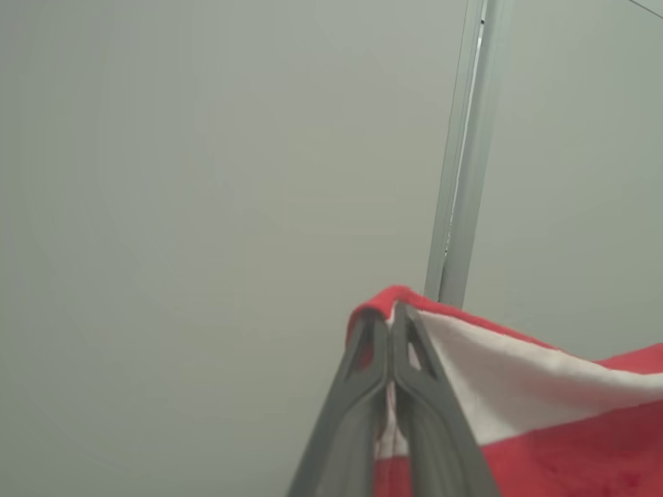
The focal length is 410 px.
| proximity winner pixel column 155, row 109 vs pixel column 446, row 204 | pixel column 155, row 109 |
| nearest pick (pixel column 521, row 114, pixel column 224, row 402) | pixel column 224, row 402 |
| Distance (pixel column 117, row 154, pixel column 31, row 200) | 89 mm |
